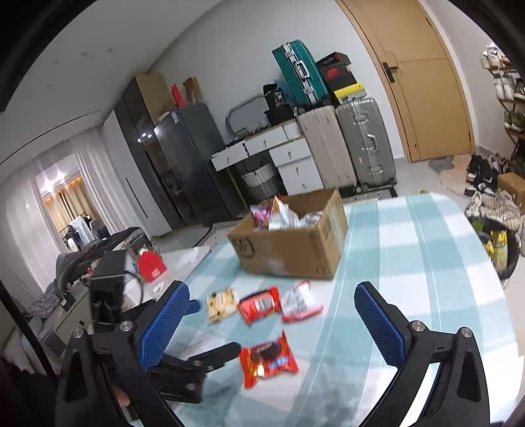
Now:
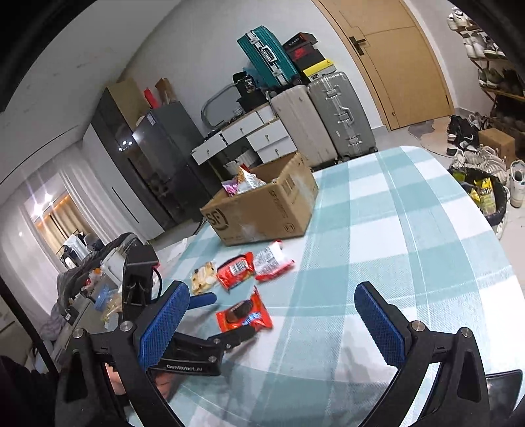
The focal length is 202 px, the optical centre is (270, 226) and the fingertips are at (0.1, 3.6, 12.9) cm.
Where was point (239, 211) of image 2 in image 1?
[271, 245]
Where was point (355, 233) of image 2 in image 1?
[384, 285]
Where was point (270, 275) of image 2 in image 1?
[298, 318]
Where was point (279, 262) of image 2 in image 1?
[308, 306]
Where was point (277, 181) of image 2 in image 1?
[318, 225]
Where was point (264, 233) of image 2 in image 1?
[292, 270]
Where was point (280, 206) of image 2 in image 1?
[316, 249]
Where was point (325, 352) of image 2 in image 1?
[347, 400]
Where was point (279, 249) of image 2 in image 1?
[308, 292]
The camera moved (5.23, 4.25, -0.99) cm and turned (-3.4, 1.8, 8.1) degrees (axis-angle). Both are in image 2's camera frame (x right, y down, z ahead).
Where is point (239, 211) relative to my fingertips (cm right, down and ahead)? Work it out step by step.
In image 1: (271, 245)
Lens distortion: small
With the camera's turn undone = (271, 245) rotated by (3.4, -1.8, -8.1) degrees = (266, 233)
Parallax in x = 266 − 239 = 27 px
Pixels from centre = 266 − 270 = -4 px
Depth = (focal length × move right − pixels from centre × move ahead) / parallax = (202 × 5.23 − (-4) × (-0.99)) / 27 = (1056.46 − 3.96) / 27 = 1052.5 / 27 = 39.0 cm
Right of the camera = (x − centre x) × depth / focal length = (239 − 270) × 39.0 / 202 = -6.0 cm
Down from the camera = (y − centre y) × depth / focal length = (211 − 226) × 39.0 / 202 = -2.9 cm
From the fingertips = (right, down, depth) − fingertips = (-6.0, -2.9, 39.0) − (0.1, 3.6, 12.9) = (-6.1, -6.5, 26.1) cm
Would closing now pinch that exact spot? no
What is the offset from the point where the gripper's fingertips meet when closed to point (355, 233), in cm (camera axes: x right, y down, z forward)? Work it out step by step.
In image 1: (384, 285)
Lens distortion: too large to triangulate
Depth ≈ 29.9 cm
Right of the camera ≈ 13.4 cm
Down from the camera ≈ 1.1 cm
From the fingertips = (right, down, depth) − fingertips = (13.4, 1.1, 29.9) − (0.1, 3.6, 12.9) = (13.3, -2.5, 17.0) cm
Would closing now pinch that exact spot? no
